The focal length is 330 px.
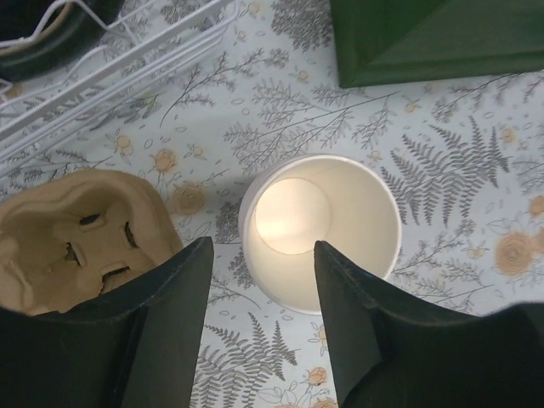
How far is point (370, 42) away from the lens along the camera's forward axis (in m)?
0.230

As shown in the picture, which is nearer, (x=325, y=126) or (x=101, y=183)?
(x=101, y=183)

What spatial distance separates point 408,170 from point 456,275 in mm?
120

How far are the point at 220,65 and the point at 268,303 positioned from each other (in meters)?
0.221

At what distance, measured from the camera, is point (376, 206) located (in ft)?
0.635

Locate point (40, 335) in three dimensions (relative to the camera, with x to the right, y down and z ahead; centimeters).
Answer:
(-2.8, 1.6, 4.1)

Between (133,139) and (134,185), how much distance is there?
94mm

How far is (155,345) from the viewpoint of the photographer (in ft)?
0.243

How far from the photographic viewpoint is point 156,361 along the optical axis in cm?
7.6

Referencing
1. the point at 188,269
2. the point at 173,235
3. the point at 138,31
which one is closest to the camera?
the point at 188,269

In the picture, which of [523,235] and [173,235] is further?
[523,235]

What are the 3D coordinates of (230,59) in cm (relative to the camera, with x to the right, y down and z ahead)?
(-3.0, -13.1, 29.3)

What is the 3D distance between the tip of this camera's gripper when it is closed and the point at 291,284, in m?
0.060

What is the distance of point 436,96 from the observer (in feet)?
1.043

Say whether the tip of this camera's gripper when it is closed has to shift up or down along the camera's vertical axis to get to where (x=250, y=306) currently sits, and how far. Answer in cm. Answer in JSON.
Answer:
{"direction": "down", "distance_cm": 7.5}

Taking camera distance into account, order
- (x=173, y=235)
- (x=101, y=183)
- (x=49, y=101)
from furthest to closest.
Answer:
(x=173, y=235) > (x=101, y=183) > (x=49, y=101)

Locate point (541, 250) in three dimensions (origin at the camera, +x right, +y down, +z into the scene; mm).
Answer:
(290, 45, 345)

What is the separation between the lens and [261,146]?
0.302 m

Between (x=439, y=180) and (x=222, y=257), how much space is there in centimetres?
22.4

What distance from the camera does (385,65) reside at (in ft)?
0.810

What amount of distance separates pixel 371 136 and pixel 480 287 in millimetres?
195

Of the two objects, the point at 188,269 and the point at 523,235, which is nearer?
the point at 188,269

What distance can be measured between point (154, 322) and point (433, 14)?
7.55 inches

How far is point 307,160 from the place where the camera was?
0.175 metres

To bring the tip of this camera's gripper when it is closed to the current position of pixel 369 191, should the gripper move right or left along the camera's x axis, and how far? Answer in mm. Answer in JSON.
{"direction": "right", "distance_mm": 62}

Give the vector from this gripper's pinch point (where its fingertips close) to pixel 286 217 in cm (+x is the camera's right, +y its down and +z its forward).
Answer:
(1.7, -1.0, 10.9)

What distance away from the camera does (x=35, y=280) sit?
0.706 feet
